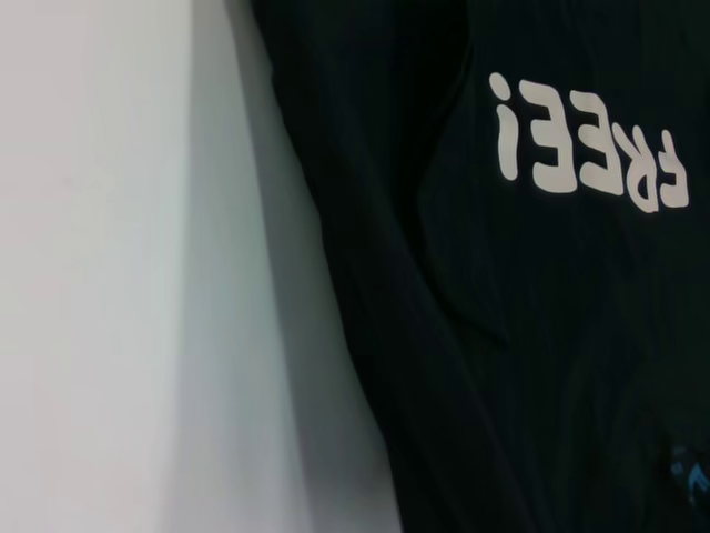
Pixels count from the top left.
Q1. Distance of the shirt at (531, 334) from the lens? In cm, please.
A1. 27.2 cm

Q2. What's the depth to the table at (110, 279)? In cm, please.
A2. 17.5 cm

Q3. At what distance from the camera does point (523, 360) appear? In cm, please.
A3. 26.5 cm

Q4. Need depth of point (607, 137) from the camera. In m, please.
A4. 0.345 m

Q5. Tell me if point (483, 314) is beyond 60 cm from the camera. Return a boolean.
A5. false

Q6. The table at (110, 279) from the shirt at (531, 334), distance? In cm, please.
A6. 16.8 cm

